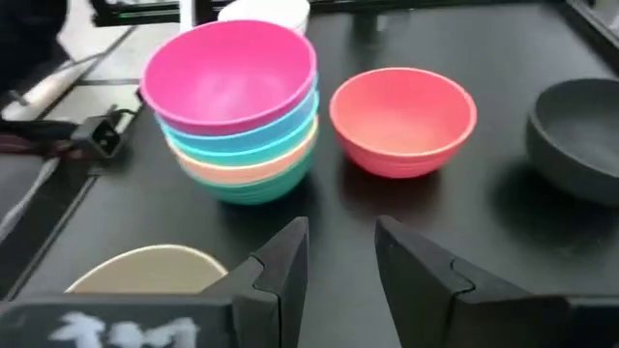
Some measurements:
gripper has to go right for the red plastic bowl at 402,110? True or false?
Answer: True.
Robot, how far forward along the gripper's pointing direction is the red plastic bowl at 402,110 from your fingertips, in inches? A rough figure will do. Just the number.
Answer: 12
